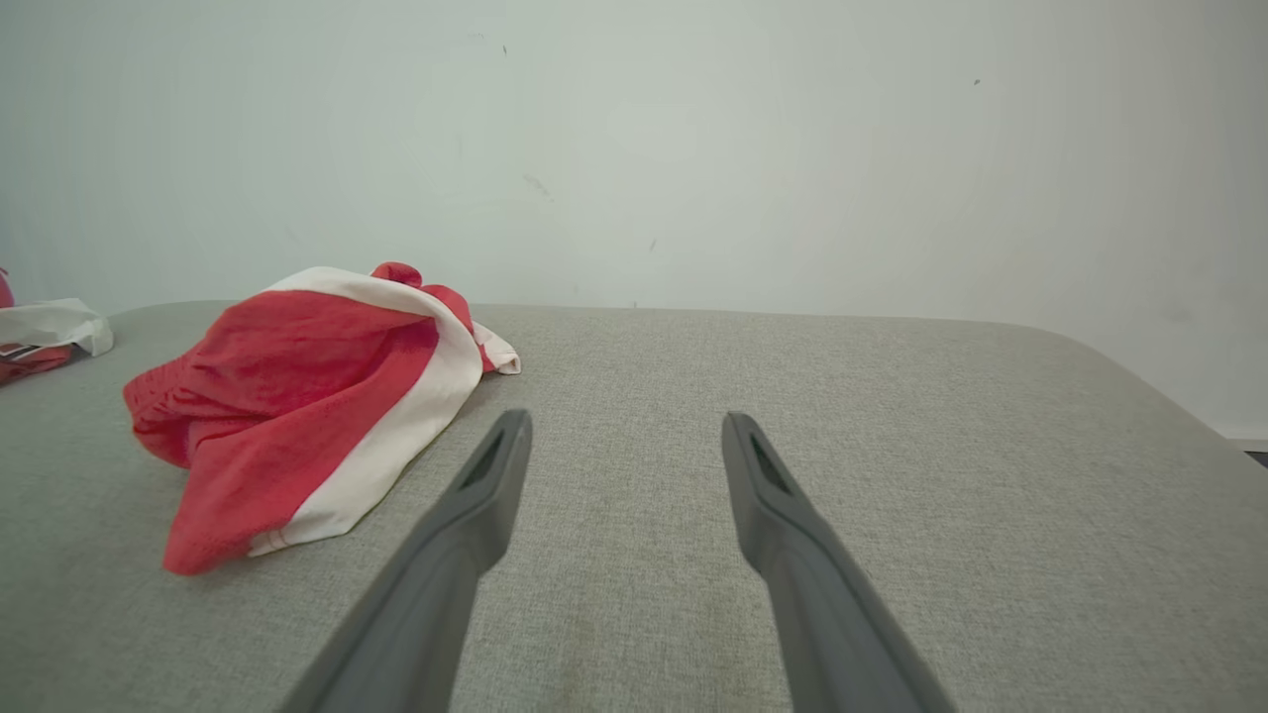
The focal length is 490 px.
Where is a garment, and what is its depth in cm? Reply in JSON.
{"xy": [297, 405], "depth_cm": 21.8}
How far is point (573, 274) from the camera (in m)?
0.722
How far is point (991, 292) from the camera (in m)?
0.649
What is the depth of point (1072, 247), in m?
0.605
